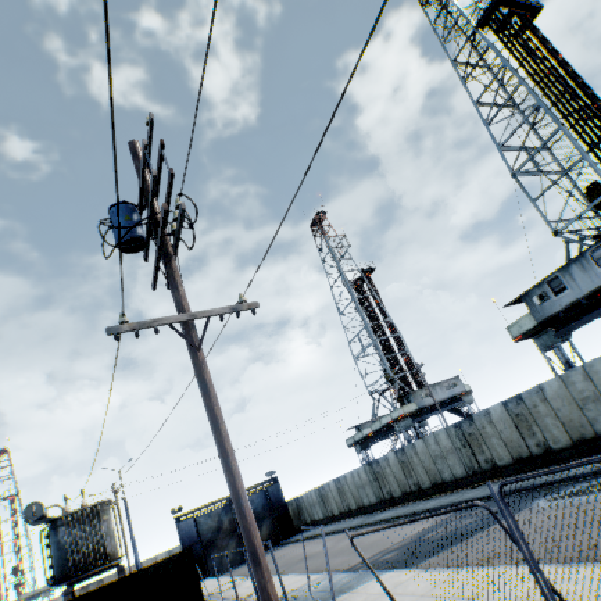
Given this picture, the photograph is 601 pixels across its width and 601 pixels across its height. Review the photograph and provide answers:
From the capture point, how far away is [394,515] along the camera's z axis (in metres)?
27.0

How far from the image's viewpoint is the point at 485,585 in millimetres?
9277

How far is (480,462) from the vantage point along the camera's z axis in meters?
24.0

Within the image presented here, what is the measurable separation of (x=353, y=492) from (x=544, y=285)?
77.0 ft

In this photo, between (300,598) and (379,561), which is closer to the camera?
(300,598)

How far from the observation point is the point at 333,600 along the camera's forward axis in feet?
38.1

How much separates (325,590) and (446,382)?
34.8 meters

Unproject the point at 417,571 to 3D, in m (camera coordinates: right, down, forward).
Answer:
(3.37, 7.77, 12.65)

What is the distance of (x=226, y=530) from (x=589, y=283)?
132ft

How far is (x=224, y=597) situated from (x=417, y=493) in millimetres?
13442

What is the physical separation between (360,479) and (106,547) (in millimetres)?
20382

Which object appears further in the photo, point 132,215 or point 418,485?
point 418,485

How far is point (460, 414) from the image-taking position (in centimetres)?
5366

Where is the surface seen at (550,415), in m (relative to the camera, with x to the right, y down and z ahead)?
(11.42, 5.27, 19.80)

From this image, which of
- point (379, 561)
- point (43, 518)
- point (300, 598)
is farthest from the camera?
point (43, 518)

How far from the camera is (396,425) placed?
44.8 metres

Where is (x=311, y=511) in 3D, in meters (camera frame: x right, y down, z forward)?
(1.22, 21.33, 44.99)

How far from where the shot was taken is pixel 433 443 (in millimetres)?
27114

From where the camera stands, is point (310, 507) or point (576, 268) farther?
point (310, 507)

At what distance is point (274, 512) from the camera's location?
155 ft

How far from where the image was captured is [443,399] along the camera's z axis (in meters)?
45.5

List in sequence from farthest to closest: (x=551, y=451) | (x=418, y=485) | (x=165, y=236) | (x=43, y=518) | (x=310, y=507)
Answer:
1. (x=310, y=507)
2. (x=418, y=485)
3. (x=43, y=518)
4. (x=551, y=451)
5. (x=165, y=236)

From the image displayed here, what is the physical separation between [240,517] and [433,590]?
23.6 ft
